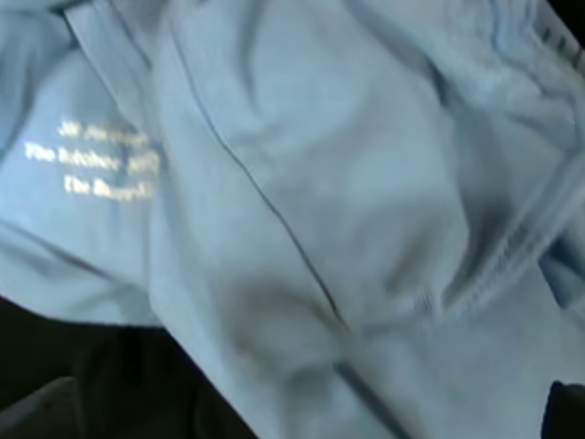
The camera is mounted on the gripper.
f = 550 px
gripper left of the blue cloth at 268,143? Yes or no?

No.

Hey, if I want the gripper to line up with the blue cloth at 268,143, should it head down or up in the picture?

up

